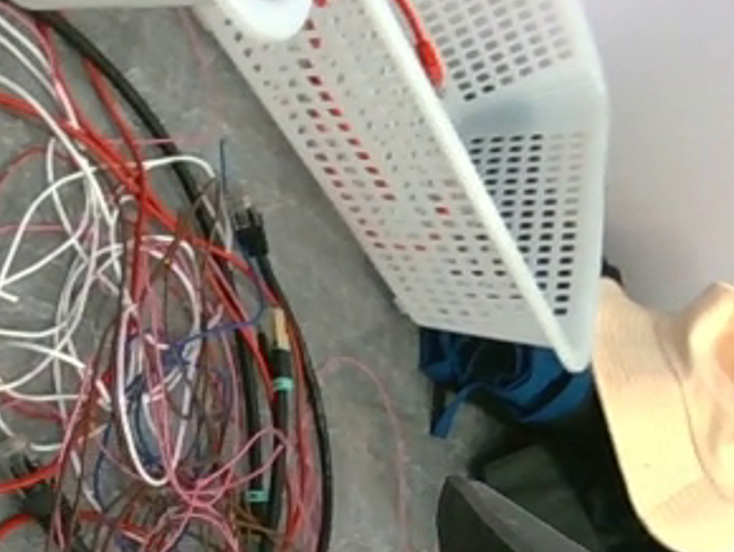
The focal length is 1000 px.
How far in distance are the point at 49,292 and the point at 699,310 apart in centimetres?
58.8

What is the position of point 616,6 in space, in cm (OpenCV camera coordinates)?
(16.9, -18.5, 74.6)

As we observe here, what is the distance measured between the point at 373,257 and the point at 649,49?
30.3cm

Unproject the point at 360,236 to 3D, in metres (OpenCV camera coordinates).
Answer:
(-0.005, -0.022, 0.584)

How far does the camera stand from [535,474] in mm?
743

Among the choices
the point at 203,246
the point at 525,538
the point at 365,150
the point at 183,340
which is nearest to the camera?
the point at 525,538

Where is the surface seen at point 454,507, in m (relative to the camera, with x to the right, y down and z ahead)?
(0.012, 0.032, 0.140)

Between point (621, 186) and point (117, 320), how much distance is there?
0.608 m

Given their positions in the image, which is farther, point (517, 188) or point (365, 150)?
point (517, 188)

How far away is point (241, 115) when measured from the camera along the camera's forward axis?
0.516 meters

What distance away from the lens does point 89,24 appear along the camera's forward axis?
0.415 metres

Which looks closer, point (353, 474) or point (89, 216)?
point (89, 216)

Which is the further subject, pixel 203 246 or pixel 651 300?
pixel 651 300

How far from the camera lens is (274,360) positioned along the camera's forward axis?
489 mm

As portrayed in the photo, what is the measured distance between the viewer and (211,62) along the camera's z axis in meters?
0.496

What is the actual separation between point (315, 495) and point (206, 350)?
0.424ft

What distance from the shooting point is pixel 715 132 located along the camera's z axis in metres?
0.836

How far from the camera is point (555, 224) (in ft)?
2.259

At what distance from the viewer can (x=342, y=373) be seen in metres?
0.582

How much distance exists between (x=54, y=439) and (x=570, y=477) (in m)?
0.496

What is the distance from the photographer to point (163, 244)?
427 mm

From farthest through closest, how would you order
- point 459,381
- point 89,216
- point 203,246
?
point 459,381
point 203,246
point 89,216

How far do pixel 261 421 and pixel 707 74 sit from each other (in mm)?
476
